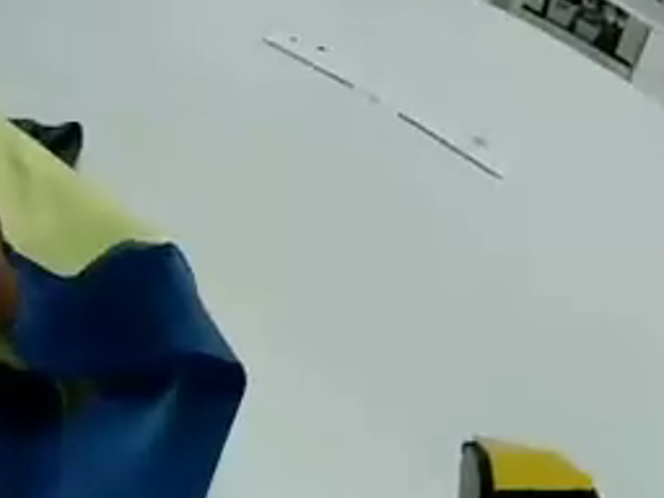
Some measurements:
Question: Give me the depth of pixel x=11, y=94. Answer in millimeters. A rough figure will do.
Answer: 368 mm.

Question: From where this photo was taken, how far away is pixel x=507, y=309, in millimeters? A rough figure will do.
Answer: 357 mm.

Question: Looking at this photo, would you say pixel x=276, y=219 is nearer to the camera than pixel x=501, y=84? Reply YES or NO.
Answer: YES.

